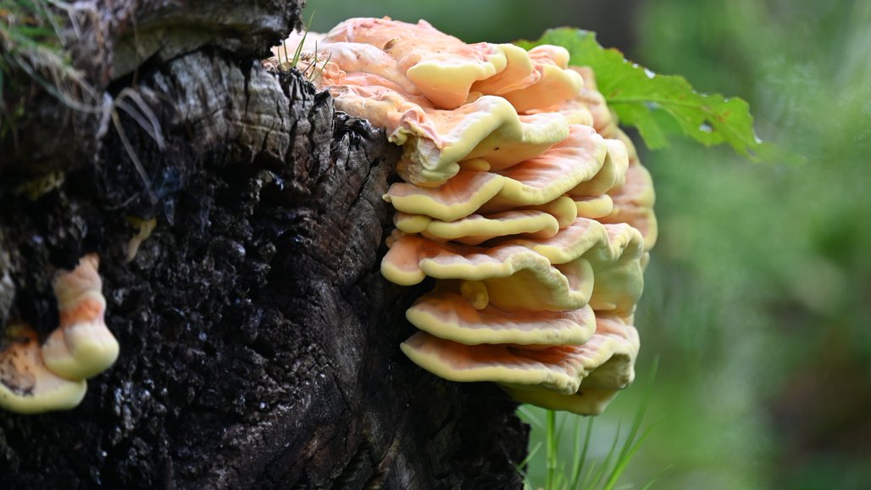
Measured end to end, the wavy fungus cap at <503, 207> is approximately 21.3 cm.
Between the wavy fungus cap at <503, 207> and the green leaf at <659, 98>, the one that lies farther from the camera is the green leaf.
